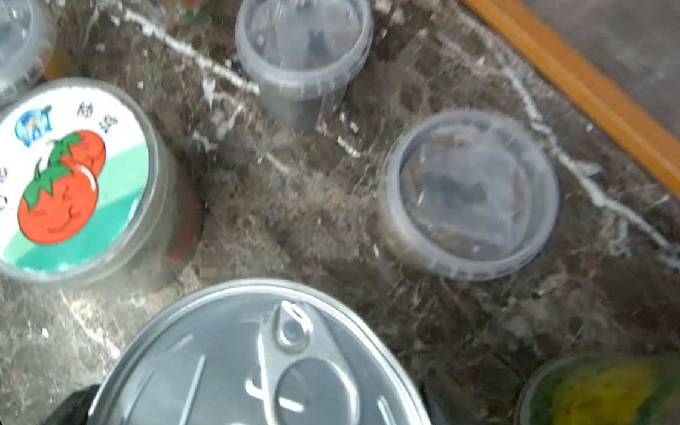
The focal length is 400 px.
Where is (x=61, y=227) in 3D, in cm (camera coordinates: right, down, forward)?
(-10.9, 0.6, 13.9)

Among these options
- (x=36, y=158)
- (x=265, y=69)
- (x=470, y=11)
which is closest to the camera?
(x=36, y=158)

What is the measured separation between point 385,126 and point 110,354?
20.4 centimetres

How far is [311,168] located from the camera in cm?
24.7

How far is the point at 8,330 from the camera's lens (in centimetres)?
20.5

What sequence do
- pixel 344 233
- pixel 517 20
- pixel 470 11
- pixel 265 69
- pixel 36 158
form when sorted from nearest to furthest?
pixel 36 158, pixel 265 69, pixel 344 233, pixel 517 20, pixel 470 11

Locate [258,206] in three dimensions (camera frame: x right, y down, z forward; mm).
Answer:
(-50, -4, 238)

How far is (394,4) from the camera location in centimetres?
28.0

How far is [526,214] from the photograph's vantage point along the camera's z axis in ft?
0.61

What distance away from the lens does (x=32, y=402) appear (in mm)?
199

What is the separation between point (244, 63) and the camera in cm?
19.4

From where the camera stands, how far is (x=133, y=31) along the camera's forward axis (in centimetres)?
25.6

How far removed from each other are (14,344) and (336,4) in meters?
0.25

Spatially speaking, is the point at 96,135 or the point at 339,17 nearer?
the point at 96,135

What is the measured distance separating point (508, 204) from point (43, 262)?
19.0cm

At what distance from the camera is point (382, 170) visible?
251 millimetres

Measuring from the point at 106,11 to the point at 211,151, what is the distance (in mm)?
136

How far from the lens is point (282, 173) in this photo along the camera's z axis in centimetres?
24.5

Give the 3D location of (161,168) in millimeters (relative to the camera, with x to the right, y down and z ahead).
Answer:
(-74, -17, 153)

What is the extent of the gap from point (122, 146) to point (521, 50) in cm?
24.5

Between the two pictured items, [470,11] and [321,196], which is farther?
[470,11]

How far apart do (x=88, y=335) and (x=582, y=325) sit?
26.6 cm

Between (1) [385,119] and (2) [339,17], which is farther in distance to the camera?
(1) [385,119]
